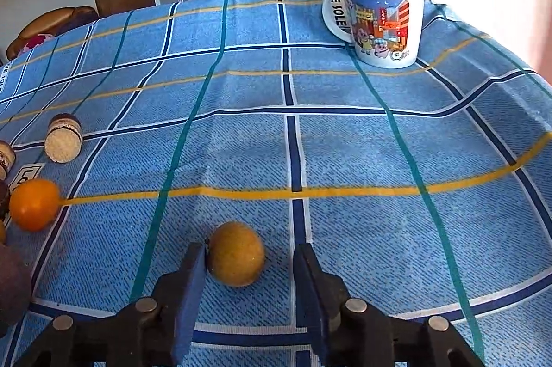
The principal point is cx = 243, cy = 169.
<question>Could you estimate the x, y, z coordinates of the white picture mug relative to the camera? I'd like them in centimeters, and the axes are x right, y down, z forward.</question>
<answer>(12.8, -15.8, 21.6)</answer>
